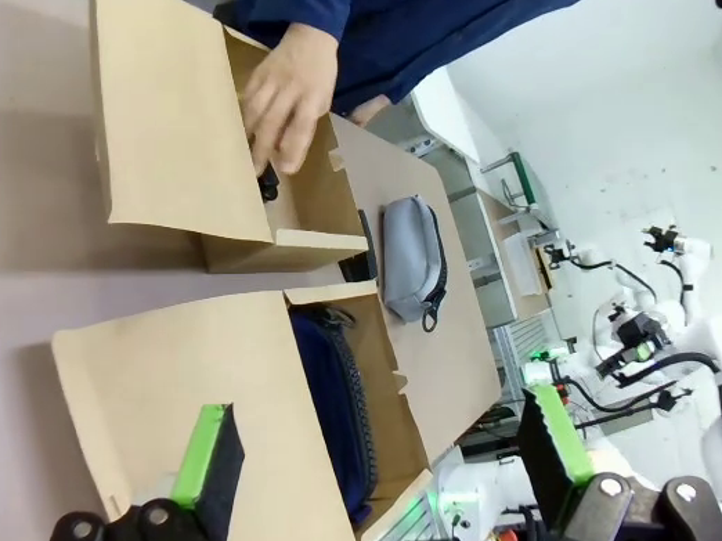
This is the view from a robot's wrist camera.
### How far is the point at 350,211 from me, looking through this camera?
The camera is 23.5 in from the point at 350,211.

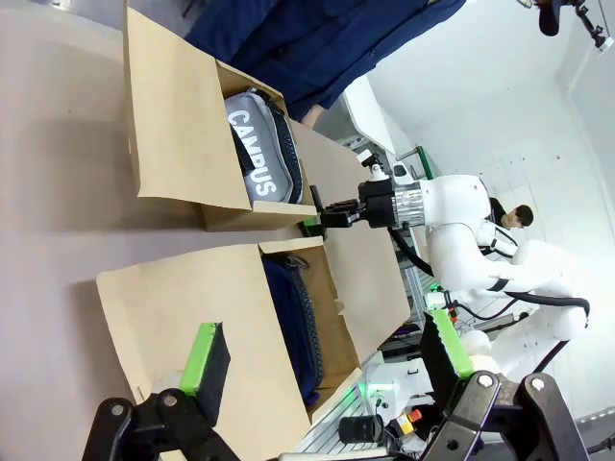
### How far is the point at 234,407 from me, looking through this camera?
The camera is 12.5 in from the point at 234,407.

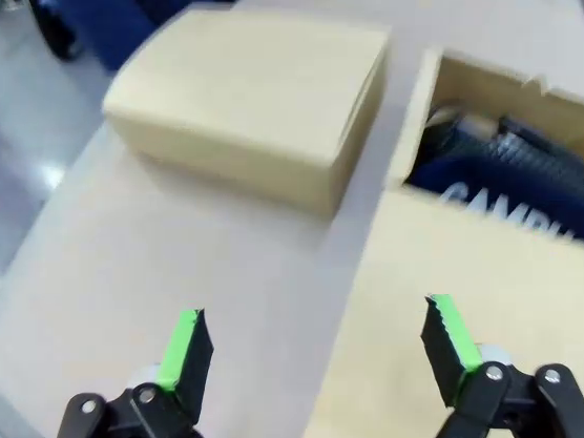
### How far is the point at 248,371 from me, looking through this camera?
The camera is 11.4 in from the point at 248,371.

